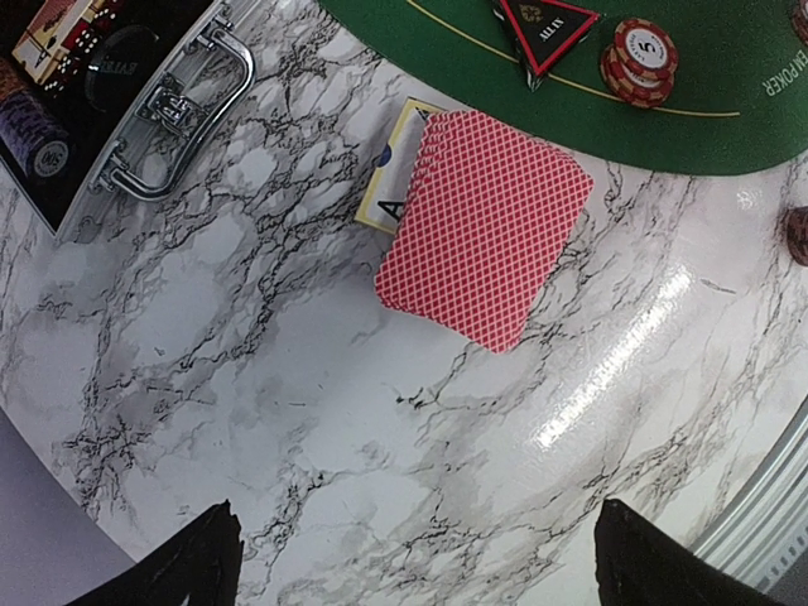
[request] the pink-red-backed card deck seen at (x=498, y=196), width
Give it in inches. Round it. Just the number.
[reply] 3
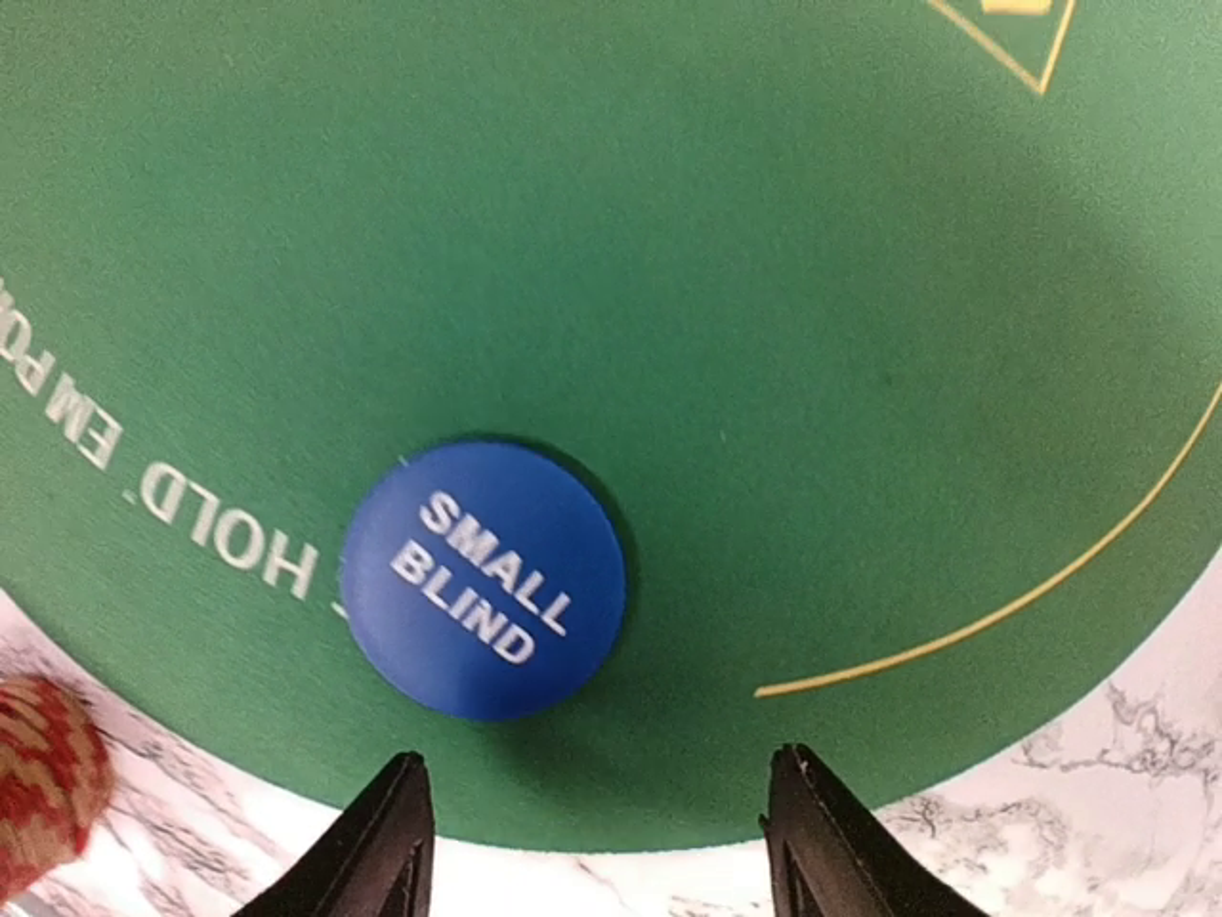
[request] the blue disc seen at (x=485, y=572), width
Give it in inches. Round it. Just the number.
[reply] 2
